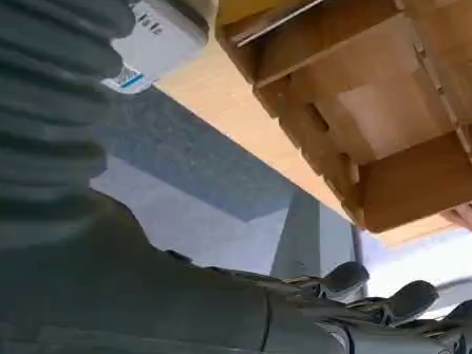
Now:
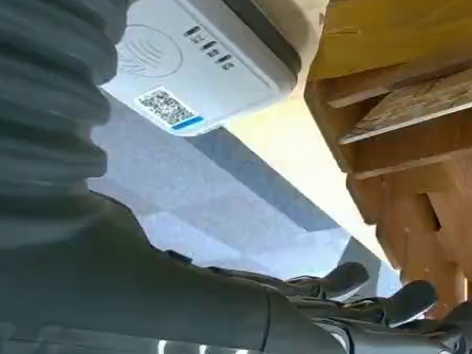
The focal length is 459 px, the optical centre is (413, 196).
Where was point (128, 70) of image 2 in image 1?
hidden
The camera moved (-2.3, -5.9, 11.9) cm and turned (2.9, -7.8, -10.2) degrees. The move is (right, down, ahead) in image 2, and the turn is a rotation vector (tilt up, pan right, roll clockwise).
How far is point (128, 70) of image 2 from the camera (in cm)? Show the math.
In image 1: hidden, so can't triangulate
Estimated depth: about 20.3 cm
